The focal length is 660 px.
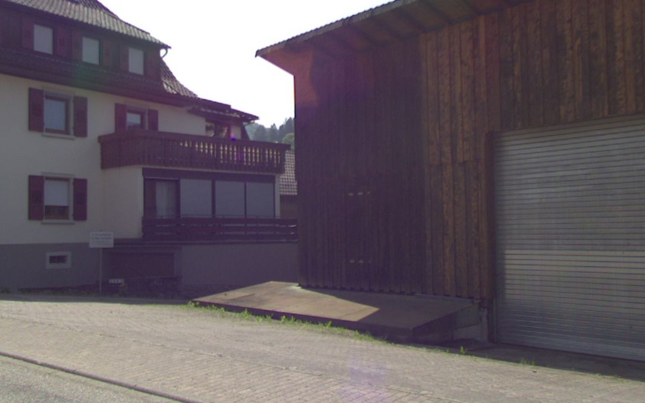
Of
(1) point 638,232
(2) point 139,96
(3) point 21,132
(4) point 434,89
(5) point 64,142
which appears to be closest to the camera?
(1) point 638,232

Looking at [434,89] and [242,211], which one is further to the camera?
[242,211]

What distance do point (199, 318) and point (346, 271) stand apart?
416 cm

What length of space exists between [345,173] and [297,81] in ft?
10.4

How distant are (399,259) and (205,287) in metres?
8.59

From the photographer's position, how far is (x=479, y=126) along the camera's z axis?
14.1 meters

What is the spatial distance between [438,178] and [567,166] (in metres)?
2.71

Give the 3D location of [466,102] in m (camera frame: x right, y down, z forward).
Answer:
(3.02, -2.06, 14.38)

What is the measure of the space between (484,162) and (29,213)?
15181 mm

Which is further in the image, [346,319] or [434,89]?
[434,89]

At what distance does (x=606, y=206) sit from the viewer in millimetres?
12640

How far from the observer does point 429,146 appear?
15036 millimetres

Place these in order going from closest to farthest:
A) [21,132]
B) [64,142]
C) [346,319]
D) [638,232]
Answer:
[638,232], [346,319], [21,132], [64,142]

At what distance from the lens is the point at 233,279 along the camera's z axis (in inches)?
891

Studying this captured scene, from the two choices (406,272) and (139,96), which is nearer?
(406,272)

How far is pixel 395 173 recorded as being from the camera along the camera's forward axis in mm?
15729

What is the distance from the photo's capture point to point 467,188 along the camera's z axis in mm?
14383

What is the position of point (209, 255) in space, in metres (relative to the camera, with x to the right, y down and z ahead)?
(-3.87, 1.80, 21.96)

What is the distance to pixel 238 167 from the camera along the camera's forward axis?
25753 millimetres

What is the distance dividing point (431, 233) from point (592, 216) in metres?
3.40

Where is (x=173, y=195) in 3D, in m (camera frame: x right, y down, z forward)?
(-5.64, -0.22, 24.30)

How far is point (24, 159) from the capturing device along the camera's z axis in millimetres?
21376

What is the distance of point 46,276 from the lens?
858 inches
